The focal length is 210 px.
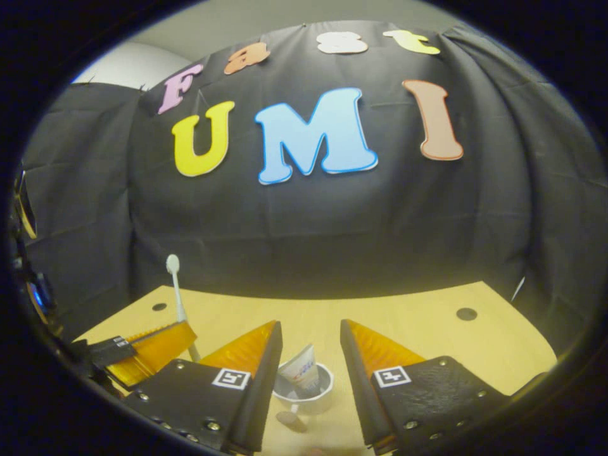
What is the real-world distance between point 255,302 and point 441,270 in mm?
546

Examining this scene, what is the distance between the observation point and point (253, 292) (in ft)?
2.068

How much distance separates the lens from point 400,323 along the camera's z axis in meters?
0.353

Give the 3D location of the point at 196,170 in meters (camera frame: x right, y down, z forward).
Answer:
(-0.379, -0.233, 0.618)

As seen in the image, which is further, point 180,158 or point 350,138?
point 180,158

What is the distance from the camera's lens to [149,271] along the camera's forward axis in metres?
0.730

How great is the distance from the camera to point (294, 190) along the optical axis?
0.549 m

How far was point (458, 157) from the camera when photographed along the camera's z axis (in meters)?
0.411

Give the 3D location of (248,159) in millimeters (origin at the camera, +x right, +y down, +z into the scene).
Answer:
(-172, -238, 578)

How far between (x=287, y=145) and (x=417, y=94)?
446 mm

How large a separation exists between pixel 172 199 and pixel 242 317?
0.549 meters

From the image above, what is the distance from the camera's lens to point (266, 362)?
81mm

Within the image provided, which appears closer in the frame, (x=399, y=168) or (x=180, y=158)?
(x=399, y=168)

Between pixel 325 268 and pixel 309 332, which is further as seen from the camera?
pixel 325 268

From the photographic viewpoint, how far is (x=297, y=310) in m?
0.469

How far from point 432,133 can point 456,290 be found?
1.625 ft

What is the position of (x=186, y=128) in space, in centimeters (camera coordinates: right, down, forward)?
(-46.2, -44.3, 60.3)

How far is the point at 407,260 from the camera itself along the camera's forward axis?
50.3cm

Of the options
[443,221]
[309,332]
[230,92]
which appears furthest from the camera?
[230,92]

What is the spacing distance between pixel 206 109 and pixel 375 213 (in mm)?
755

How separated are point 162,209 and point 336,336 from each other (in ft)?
2.536

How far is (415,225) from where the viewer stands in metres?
0.483

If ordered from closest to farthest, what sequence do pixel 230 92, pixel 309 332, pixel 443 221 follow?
pixel 309 332
pixel 443 221
pixel 230 92
